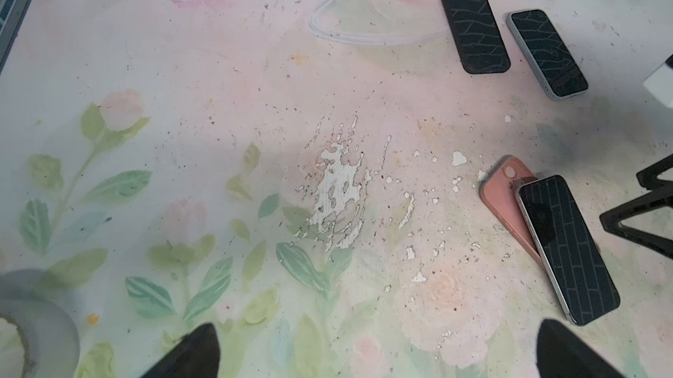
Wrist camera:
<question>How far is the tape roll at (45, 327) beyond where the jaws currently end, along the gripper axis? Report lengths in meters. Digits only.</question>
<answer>0.097</answer>
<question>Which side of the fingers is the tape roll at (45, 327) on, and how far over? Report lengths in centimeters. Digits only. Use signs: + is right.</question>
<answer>-23.7</answer>
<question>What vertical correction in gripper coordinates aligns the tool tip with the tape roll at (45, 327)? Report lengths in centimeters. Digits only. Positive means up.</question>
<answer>-12.5</answer>
